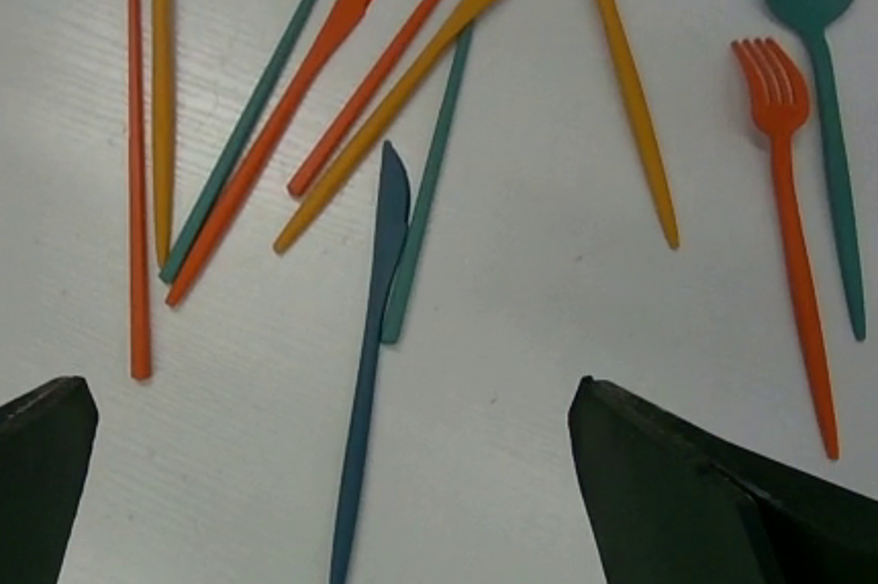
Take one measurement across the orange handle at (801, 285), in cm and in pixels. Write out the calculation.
Real size ~ 12.8 cm
Endpoints: (776, 141), (832, 459)
Size in pixels = sqrt((832 - 776)**2 + (459 - 141)**2) = 323 px
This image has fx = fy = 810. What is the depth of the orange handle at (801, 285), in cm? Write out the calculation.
Depth = focal length * real size / size in pixels = 810 * 12.8 / 323 = 32.1 cm
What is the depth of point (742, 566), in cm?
8.6
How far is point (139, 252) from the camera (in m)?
0.335
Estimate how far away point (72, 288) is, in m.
0.337
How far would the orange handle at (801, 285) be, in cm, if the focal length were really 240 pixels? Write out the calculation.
Depth = focal length * real size / size in pixels = 240 * 12.8 / 323 = 9.5 cm
